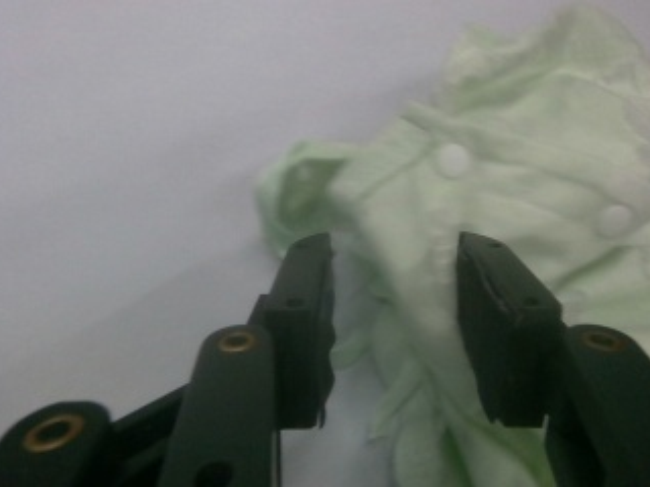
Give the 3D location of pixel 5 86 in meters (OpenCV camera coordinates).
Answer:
(-0.113, -0.056, 0.163)

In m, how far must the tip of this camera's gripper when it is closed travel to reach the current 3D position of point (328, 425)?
0.044

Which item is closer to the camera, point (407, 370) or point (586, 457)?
point (586, 457)

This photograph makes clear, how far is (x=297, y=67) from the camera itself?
0.612 ft

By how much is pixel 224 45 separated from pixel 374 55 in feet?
0.214

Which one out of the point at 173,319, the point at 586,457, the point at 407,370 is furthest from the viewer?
the point at 173,319

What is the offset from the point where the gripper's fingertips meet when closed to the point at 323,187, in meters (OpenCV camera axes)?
(-0.017, -0.022, 0.004)

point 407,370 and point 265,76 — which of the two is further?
point 265,76

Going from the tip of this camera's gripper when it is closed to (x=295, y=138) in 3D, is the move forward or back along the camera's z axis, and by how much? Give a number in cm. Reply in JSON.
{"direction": "forward", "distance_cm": 5.4}

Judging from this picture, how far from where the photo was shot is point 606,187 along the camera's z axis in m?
0.129

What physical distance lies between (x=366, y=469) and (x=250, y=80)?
14.7cm

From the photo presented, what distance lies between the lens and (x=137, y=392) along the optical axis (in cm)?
11.6

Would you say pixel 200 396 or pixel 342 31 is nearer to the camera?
pixel 200 396

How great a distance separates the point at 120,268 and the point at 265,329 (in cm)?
7.7

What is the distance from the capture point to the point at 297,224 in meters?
0.122

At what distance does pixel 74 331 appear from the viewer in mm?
122

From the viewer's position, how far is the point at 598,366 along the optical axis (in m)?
0.061

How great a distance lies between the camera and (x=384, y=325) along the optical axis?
0.360ft

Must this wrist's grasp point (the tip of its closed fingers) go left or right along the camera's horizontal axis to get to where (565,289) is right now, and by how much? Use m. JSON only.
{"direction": "right", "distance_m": 0.051}

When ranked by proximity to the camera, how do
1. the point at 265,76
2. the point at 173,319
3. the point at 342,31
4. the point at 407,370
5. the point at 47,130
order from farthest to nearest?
the point at 342,31 → the point at 265,76 → the point at 47,130 → the point at 173,319 → the point at 407,370

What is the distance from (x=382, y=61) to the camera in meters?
0.196

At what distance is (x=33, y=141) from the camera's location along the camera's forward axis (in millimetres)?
152

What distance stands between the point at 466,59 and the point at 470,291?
0.101 meters

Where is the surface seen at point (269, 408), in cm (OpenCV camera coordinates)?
(-0.7, 2.2, 5.8)

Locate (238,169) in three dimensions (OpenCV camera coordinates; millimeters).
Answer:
(-30, -26, 156)

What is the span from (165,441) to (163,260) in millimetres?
78

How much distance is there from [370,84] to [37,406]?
0.160 meters
